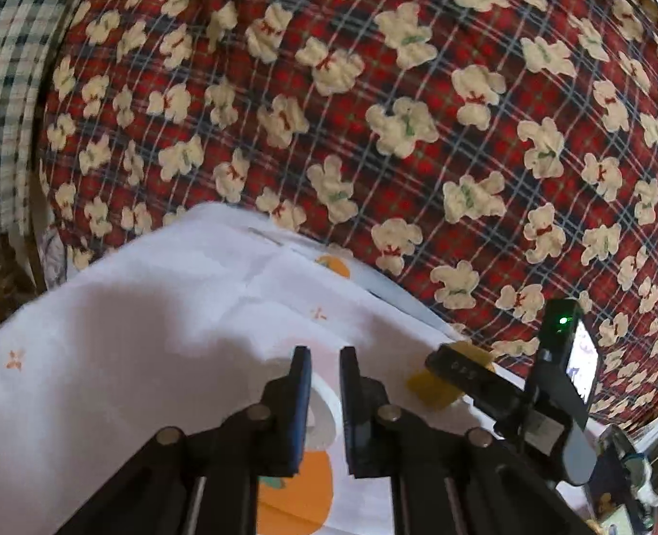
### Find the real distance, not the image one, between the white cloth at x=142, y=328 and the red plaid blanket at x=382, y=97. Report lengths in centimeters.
30.8

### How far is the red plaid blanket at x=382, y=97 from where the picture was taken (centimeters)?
27.1

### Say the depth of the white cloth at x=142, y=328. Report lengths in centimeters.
17.9

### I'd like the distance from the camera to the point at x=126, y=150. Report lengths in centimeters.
37.9

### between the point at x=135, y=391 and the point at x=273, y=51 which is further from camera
point at x=273, y=51

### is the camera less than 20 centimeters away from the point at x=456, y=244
No

